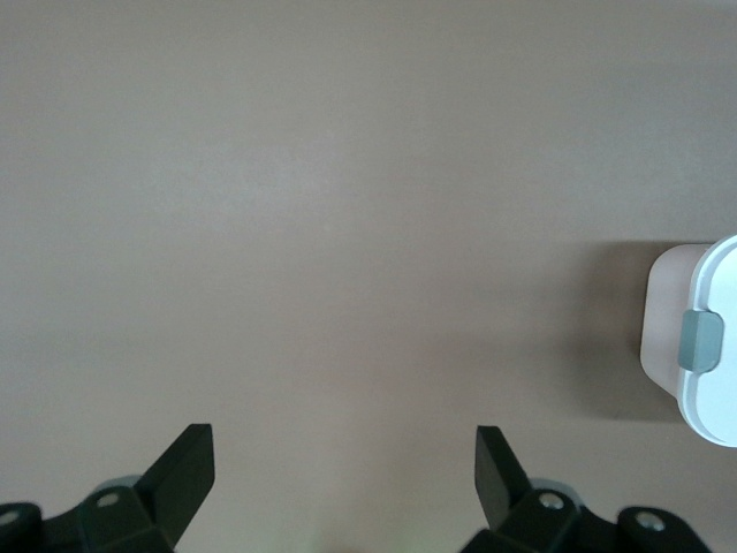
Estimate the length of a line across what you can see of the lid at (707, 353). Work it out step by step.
Real span ≈ 20.6 cm
Edge pixels: (707, 250), (707, 438)
Span in the image = 438 - 250 = 188 px
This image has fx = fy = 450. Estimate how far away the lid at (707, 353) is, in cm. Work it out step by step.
Depth = focal length · real span / span in the image = 450 · 20.6 / 188 = 49.3 cm
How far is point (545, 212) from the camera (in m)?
0.612
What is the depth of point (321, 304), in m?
0.643
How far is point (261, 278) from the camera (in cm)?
64.3
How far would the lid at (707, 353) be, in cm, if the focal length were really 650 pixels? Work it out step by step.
Depth = focal length · real span / span in the image = 650 · 20.6 / 188 = 71.2 cm
